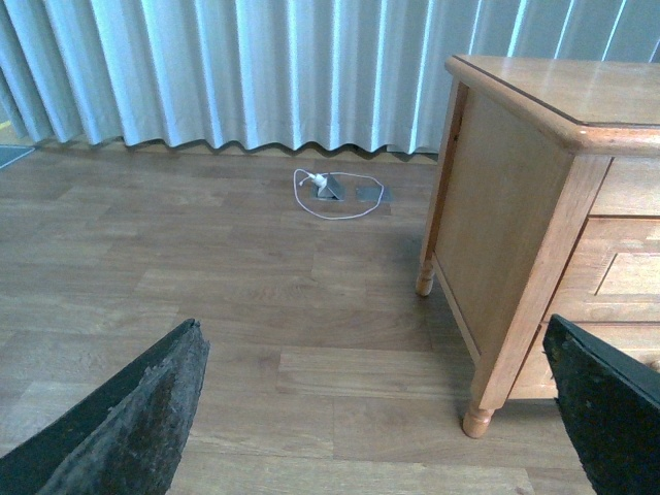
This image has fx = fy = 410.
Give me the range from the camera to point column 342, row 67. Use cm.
approx. 150.0 centimetres

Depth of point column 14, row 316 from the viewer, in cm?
approx. 88.8 centimetres

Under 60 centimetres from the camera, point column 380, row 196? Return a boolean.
false

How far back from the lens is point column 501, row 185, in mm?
approx. 537 millimetres

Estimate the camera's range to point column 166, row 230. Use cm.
approx. 120.2 centimetres

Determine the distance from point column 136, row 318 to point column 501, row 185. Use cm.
approx. 77.4 centimetres

